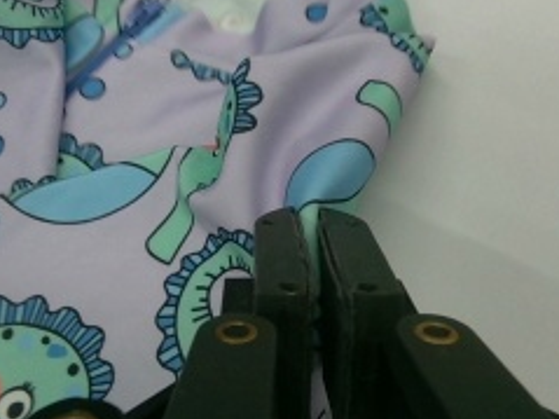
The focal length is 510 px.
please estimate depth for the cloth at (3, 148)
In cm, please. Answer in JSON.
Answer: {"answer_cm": 14.5}
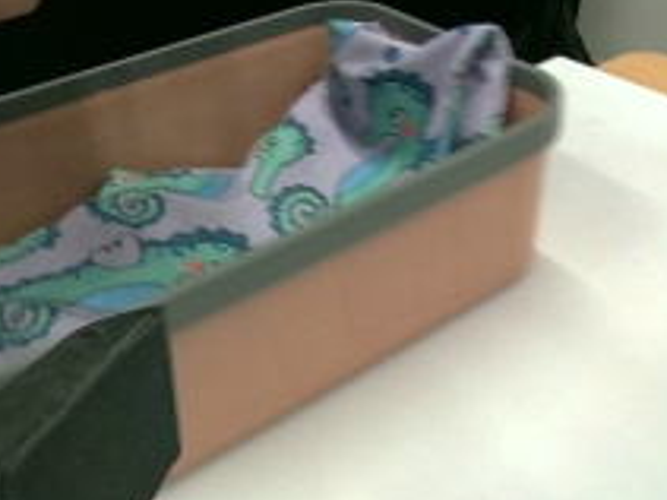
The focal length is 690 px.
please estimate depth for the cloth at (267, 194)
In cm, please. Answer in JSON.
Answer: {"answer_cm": 34.6}
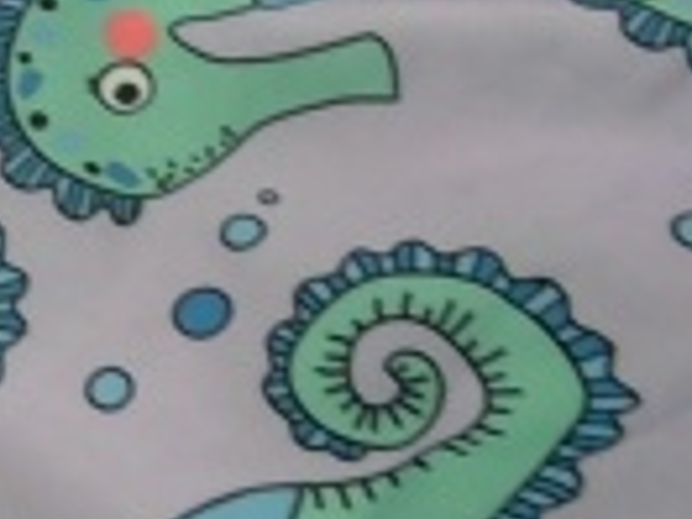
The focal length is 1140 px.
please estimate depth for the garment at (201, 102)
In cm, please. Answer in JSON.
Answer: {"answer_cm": 16.9}
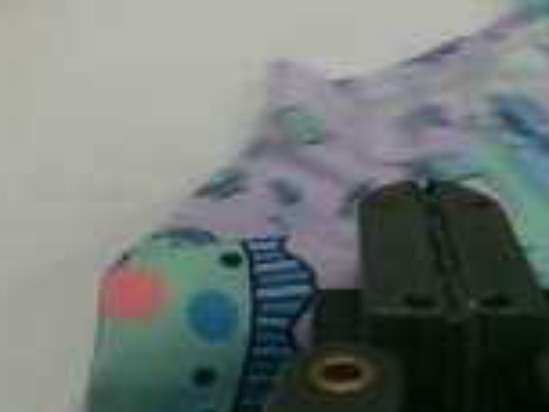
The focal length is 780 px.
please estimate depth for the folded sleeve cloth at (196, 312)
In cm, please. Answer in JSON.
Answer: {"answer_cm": 12.1}
